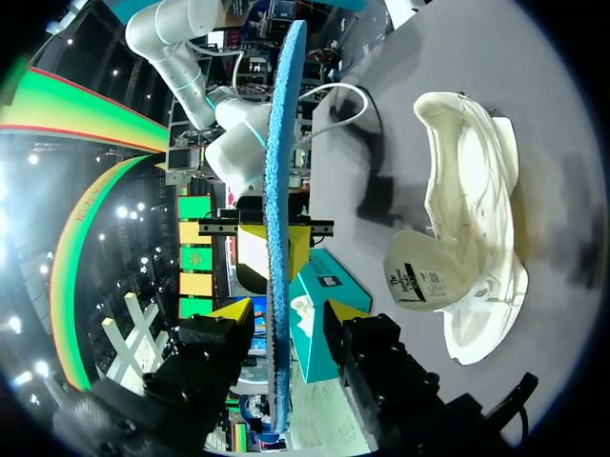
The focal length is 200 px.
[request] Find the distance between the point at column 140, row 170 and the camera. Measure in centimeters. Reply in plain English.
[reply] From the viewpoint of this photo, the point at column 140, row 170 is 436.5 cm away.
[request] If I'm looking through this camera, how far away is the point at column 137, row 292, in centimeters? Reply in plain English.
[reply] The estimated depth of the point at column 137, row 292 from the camera is 455.1 cm.
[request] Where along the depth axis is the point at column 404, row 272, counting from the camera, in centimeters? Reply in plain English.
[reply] The camera is separated from the point at column 404, row 272 by 12.9 cm.
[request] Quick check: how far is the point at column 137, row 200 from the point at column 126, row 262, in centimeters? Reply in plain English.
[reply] As the crow flies, the point at column 137, row 200 to the point at column 126, row 262 is 186.5 cm.
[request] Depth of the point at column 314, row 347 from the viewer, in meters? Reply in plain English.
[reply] Relative to the camera, the point at column 314, row 347 sits at a depth of 0.421 m.
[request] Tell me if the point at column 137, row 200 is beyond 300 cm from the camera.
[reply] Yes.
